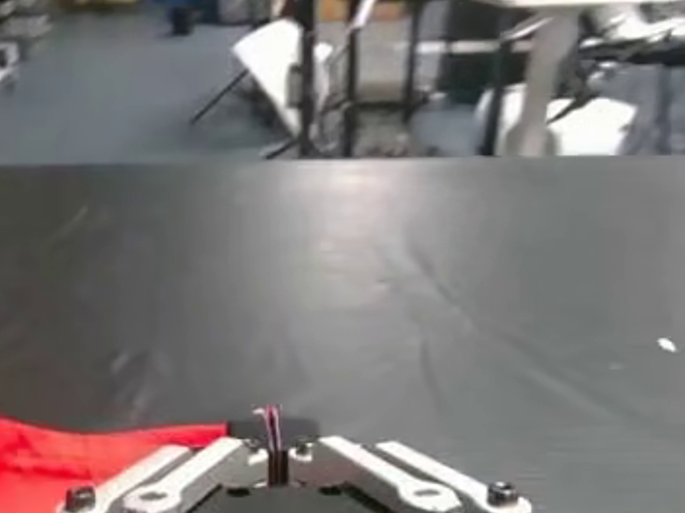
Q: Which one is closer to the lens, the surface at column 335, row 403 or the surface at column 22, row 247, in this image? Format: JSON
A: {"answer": "surface at column 335, row 403"}
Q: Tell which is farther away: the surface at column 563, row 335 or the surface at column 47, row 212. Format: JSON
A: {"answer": "surface at column 47, row 212"}
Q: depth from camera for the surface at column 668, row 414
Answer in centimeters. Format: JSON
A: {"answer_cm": 26.5}
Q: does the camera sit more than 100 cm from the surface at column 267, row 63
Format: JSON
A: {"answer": true}
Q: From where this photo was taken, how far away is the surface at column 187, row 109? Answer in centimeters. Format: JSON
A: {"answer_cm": 335.4}
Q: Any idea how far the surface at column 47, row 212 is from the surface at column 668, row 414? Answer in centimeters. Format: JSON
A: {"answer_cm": 35.8}
